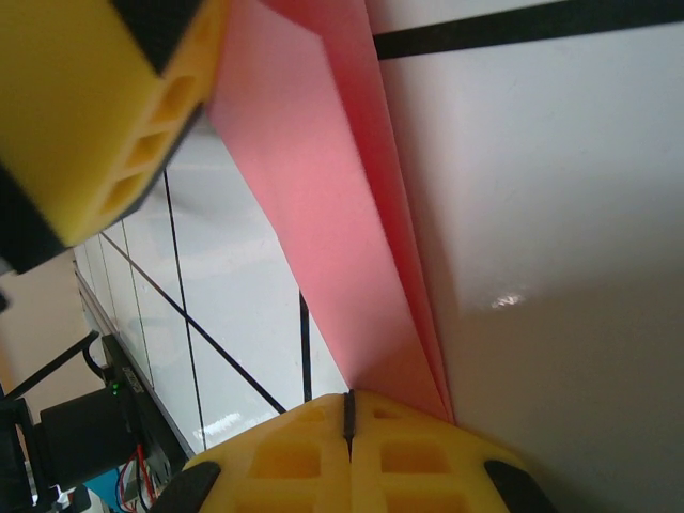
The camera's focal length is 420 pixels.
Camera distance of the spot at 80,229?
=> Close to 0.080 m.
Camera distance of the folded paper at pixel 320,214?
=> Close to 0.085 m.
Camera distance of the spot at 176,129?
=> Close to 0.084 m.
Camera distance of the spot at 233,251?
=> Close to 0.137 m.
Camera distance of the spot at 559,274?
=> Close to 0.055 m.
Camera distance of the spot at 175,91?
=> Close to 0.077 m.
